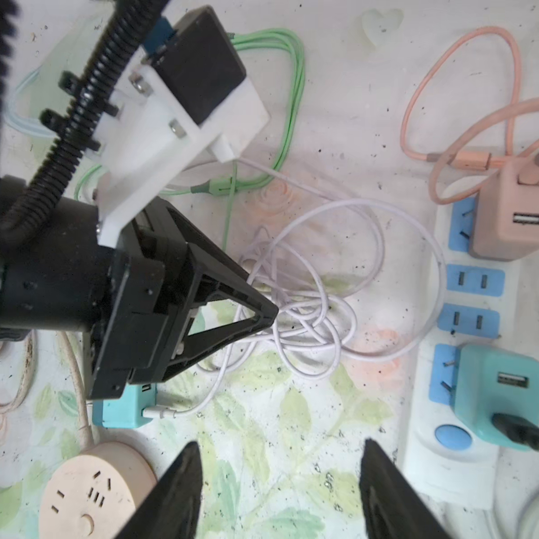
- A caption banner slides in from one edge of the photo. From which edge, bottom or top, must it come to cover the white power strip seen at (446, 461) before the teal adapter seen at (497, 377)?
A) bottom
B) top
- A
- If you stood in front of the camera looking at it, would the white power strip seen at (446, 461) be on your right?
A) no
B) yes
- A
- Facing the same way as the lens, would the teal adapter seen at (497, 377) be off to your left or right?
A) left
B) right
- B
